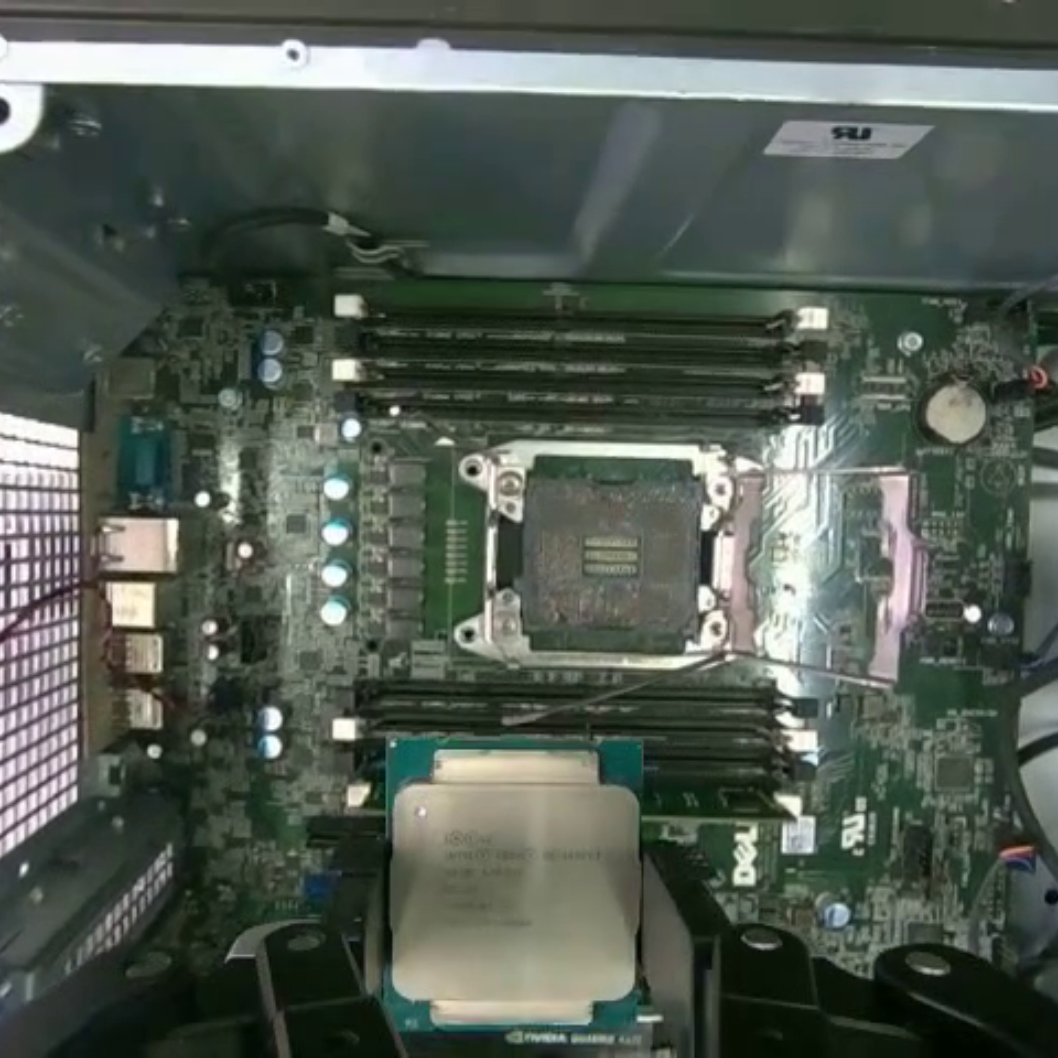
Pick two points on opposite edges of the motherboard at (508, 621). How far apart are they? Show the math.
Real size: about 30.2 cm
Edge pixels: (109, 614), (1019, 630)
Size in the image = sqrt((1019 - 109)^2 + (630 - 614)^2) = 910 px
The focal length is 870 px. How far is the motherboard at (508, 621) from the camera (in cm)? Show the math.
Depth = focal length * real size / size in the image = 870 * 30.2 / 910 = 28.9 cm
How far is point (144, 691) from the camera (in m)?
0.28
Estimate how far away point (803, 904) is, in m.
0.30
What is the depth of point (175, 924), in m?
0.29
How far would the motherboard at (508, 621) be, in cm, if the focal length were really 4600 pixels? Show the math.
Depth = focal length * real size / size in the image = 4600 * 30.2 / 910 = 152.7 cm
